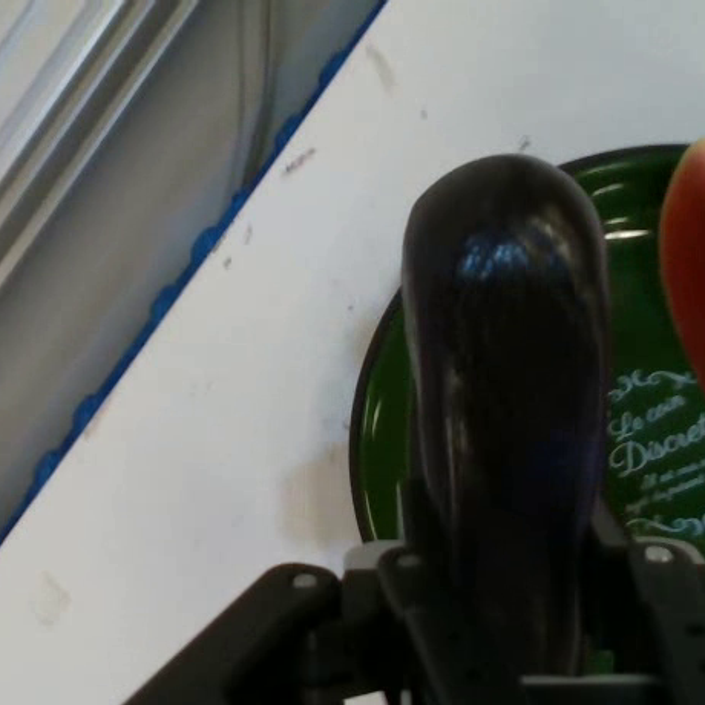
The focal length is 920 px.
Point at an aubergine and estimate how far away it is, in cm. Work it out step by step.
Pixel: (504, 282)
Edges: (417, 413), (604, 413)
Apparent size = 604 - 417 = 187 px
Real size ~ 3.0 cm
Depth = focal length * real size / apparent size = 920 * 3.0 / 187 = 14.8 cm
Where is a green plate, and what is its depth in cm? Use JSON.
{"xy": [678, 482], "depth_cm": 35.2}
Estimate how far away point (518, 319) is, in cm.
14.4
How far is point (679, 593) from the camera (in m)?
0.123
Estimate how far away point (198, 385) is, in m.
0.426
